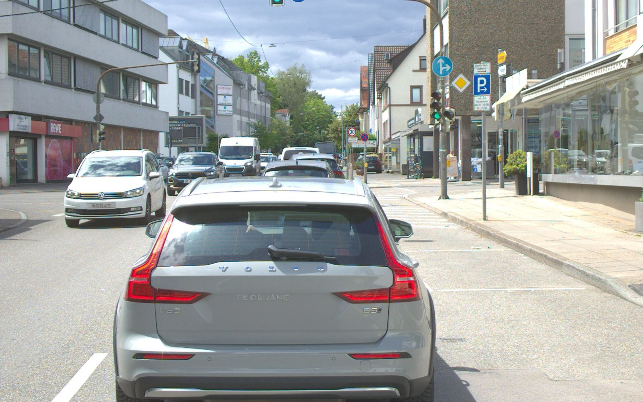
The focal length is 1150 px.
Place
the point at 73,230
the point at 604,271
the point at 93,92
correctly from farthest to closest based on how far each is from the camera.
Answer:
the point at 93,92
the point at 73,230
the point at 604,271

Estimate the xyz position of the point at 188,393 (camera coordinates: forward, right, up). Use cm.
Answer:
(579, -66, -98)

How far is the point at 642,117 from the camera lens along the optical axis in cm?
2417

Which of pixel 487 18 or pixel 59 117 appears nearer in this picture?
pixel 487 18

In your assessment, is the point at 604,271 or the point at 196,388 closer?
the point at 196,388

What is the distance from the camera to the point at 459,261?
17.0 metres

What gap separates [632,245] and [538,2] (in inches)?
1351

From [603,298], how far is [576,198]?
1642 cm

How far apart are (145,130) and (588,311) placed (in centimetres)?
6930

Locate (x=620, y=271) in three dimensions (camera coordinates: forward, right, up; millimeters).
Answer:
(14279, 3748, -924)

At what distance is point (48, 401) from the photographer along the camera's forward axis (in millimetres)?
7627

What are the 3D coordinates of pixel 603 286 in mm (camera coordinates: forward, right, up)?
(13638, 3375, -1061)

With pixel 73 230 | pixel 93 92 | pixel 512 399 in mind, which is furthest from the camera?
pixel 93 92

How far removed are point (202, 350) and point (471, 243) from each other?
14.5 meters

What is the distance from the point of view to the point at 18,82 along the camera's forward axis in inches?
2137

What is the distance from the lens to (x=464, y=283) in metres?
14.3

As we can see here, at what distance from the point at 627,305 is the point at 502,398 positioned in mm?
4975

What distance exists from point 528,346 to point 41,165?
5307cm

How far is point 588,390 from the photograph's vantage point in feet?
26.0

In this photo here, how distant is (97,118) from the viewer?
6588cm

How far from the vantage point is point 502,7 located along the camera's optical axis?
5003 centimetres

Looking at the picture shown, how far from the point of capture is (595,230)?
67.4ft

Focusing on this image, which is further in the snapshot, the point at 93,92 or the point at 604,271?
the point at 93,92
